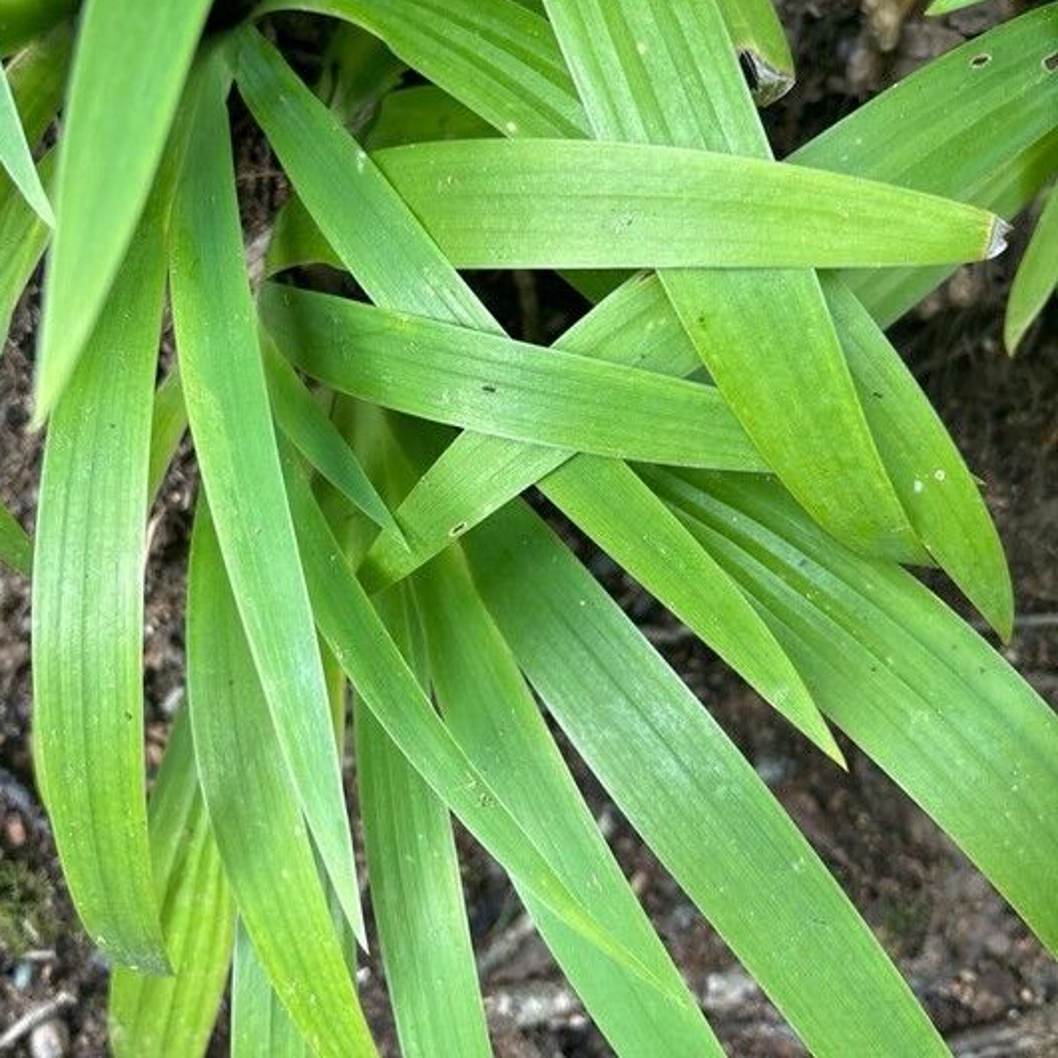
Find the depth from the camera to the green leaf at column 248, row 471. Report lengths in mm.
574 millimetres

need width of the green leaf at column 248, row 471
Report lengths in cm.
2.3 centimetres

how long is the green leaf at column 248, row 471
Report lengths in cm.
27.0 centimetres

